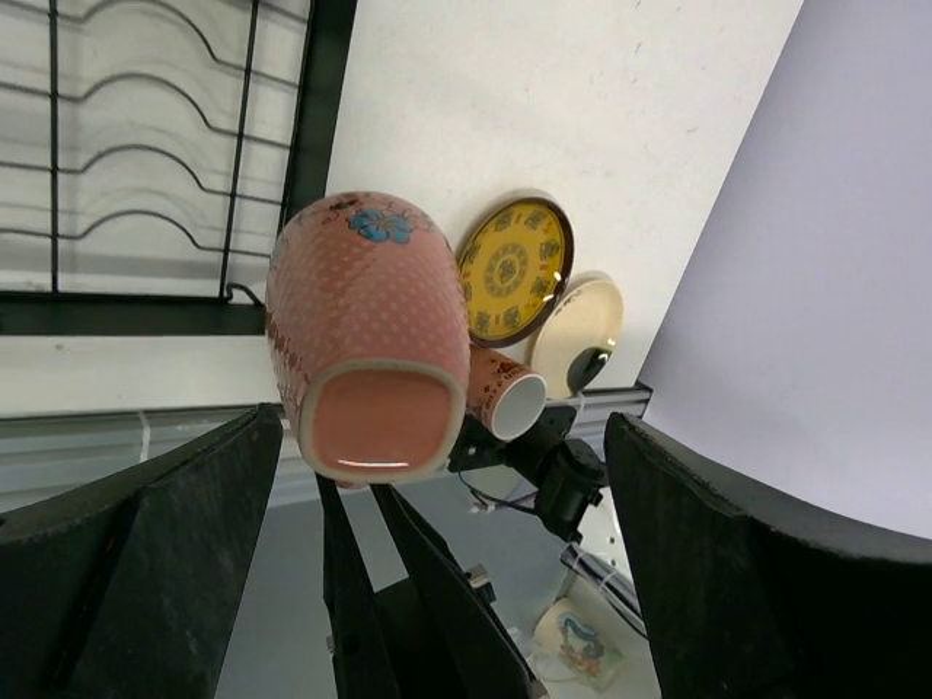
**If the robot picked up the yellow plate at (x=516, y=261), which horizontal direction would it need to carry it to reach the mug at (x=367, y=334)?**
left

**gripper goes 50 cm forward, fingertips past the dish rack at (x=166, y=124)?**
yes

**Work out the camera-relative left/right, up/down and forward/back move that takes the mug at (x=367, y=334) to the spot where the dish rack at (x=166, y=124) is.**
14.6 cm to the left, 12.7 cm up and 17.2 cm forward

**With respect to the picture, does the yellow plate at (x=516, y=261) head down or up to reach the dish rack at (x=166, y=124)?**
up

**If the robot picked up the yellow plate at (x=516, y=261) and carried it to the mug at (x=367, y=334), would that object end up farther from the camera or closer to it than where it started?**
closer

